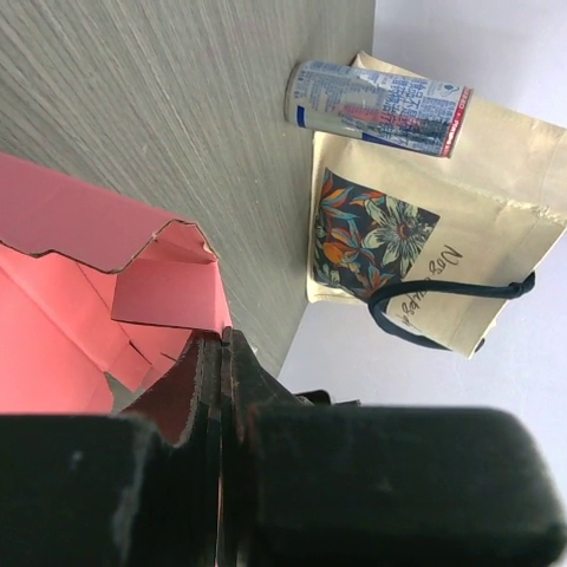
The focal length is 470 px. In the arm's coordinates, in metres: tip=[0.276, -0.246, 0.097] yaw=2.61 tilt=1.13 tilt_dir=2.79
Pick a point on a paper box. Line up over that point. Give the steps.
Paper box: at (88, 282)
Going straight down, the gripper lands at: (43, 279)
Gap right in the image ~ 0.018 m
Gap up in the image ~ -0.014 m
Image right, in the arm's axes = (cos(yaw), sin(yaw)) = (cos(2.61), sin(2.61)) = (-0.862, 0.507)
Image up, in the arm's axes = (-sin(yaw), cos(yaw)) = (-0.507, -0.862)
Move = gap right * image right + gap up * image up = 0.018 * (-0.862, 0.507) + (-0.014) * (-0.507, -0.862) = (-0.008, 0.021) m
New position = tip + move = (0.276, -0.246) + (-0.008, 0.021) = (0.268, -0.225) m
Length of the move = sqrt((-0.008)**2 + 0.021**2) = 0.022 m
Lined up to begin with (within 0.02 m)? 0.022 >= 0.02, so no
